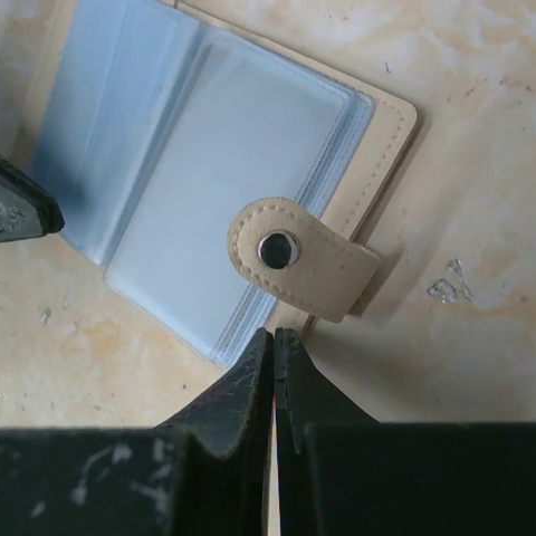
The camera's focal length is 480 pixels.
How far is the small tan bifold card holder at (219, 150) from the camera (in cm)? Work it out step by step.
Actual size ≈ 10.6 cm
Edge pixels: (141, 307), (261, 36)
Size in pixels = √((261 − 141)² + (307 − 36)²) = 296 px
Depth = focal length × actual size / size in pixels = 480 × 10.6 / 296 = 17.2 cm
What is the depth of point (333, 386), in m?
0.10
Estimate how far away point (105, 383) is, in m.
0.20
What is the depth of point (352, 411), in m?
0.09
